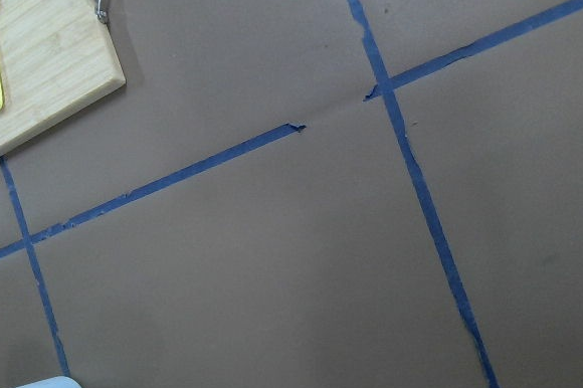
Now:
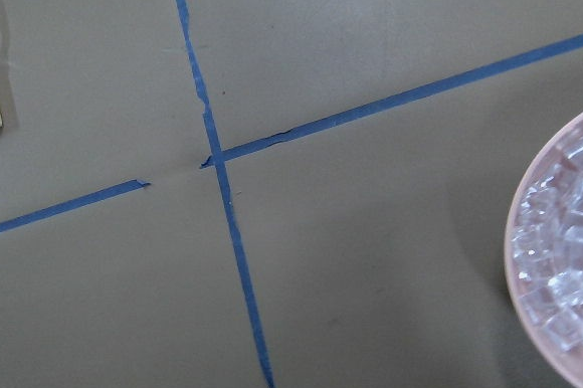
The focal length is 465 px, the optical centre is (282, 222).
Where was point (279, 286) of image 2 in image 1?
[476, 225]
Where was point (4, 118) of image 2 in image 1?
[127, 74]
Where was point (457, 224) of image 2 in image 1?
out of view
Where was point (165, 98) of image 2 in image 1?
[314, 26]
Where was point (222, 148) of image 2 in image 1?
[389, 74]
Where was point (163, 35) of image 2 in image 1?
out of view
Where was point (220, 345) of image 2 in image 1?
[408, 298]
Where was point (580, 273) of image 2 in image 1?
out of view
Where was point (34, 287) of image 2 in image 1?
[181, 255]
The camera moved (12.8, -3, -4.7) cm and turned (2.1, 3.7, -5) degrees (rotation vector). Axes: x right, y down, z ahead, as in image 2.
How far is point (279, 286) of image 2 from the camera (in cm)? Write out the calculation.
Same point in image 1: (476, 225)
Lens distortion: small
Without the rotation = (476, 225) rotated by (-2.1, -3.7, 5) degrees = (440, 257)
Disparity in x = 440 − 279 = 161 px
Pixels from centre = 440 − 282 = 158 px
Depth = (focal length × move right − pixels from centre × move ahead) ÷ disparity = (465 × 12.8 − 158 × (-4.7)) ÷ 161 = (5952 − (-742.6)) ÷ 161 = 6694.6 ÷ 161 = 41.6 cm
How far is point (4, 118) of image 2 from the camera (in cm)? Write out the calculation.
Same point in image 1: (127, 74)
Lens distortion: small
Without the rotation = (127, 74) rotated by (-2.1, -3.7, 5) degrees = (108, 75)
Disparity in x = 108 − 4 = 104 px
Pixels from centre = 108 − 282 = -174 px
Depth = (focal length × move right − pixels from centre × move ahead) ÷ disparity = (465 × 12.8 − (-174) × (-4.7)) ÷ 104 = (5952 − 817.8) ÷ 104 = 5134.2 ÷ 104 = 49.4 cm
